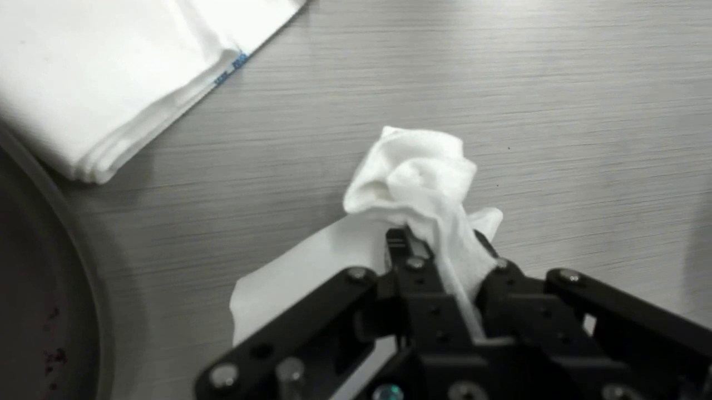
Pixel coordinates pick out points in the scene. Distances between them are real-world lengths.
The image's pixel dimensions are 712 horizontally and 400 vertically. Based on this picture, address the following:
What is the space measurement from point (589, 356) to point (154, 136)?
0.227 m

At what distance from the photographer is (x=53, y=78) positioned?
0.200 meters

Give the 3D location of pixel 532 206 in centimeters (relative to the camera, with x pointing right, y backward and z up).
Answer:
(13.4, -30.9, -0.4)

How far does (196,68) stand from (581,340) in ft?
0.695

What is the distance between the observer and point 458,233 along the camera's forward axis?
15.0 cm

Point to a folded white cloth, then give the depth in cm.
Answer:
[110, 83], 20.9 cm

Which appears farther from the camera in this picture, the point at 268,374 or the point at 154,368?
the point at 154,368

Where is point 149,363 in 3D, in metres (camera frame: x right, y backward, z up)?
(-0.133, -0.263, -0.104)

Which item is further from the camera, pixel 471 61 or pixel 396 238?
pixel 471 61

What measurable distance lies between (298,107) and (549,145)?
0.186m

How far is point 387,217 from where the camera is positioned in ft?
0.568

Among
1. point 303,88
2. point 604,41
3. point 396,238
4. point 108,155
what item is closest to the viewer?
point 396,238

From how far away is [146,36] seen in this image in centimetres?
20.9

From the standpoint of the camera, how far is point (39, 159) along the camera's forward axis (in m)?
0.217

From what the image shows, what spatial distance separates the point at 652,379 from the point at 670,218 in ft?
1.026

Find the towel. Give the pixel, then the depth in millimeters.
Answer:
(415, 172), 175 millimeters

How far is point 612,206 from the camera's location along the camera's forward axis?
1.077 feet

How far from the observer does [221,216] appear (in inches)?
9.96

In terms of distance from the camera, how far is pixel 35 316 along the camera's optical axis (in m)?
0.236
